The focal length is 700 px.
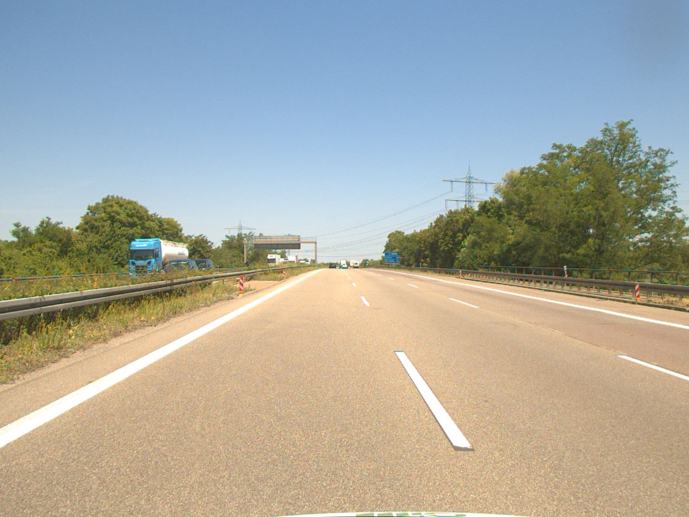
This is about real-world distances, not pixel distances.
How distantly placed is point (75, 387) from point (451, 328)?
925 centimetres

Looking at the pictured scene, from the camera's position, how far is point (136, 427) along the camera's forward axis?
644 cm

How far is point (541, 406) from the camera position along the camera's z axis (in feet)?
23.9

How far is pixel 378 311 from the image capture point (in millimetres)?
20463

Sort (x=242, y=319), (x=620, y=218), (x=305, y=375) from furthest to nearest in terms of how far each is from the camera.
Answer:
(x=620, y=218), (x=242, y=319), (x=305, y=375)

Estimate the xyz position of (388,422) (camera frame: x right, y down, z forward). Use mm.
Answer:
(414, 1467, 6504)

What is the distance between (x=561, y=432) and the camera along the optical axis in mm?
6168

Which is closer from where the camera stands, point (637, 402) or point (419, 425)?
point (419, 425)

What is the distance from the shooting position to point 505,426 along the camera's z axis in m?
6.47

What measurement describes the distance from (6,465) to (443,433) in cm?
349

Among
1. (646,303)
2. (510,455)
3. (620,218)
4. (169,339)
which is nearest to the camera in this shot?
(510,455)

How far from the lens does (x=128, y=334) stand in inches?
570

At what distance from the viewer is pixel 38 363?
1041 cm

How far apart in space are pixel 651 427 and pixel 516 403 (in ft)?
4.81

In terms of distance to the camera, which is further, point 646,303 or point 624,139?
point 624,139

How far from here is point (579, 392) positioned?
814 cm

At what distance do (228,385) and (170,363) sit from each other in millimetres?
2248

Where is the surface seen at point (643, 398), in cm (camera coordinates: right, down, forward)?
(335, 150, 768)

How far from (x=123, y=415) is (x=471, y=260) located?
2778 inches

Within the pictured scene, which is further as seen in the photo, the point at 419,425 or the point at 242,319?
the point at 242,319

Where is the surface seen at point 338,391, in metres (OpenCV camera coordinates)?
(-0.07, 1.46, 8.02)

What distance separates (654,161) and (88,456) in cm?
6163

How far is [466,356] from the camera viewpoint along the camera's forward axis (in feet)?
36.6
